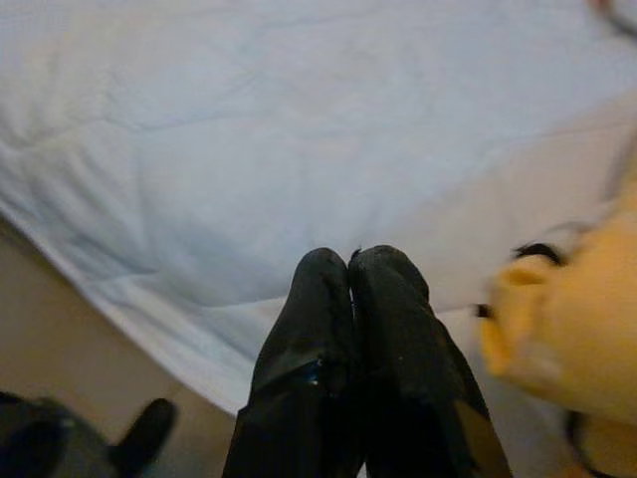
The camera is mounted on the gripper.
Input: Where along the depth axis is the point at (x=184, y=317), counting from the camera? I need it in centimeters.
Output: 26.5 cm
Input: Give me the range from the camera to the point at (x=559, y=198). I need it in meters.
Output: 0.224 m
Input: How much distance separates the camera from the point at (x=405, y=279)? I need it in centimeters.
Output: 8.7 cm
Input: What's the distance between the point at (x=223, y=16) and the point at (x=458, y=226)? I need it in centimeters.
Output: 25.0 cm
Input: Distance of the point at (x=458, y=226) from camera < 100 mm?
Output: nope
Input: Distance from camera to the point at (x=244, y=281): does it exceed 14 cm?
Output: yep
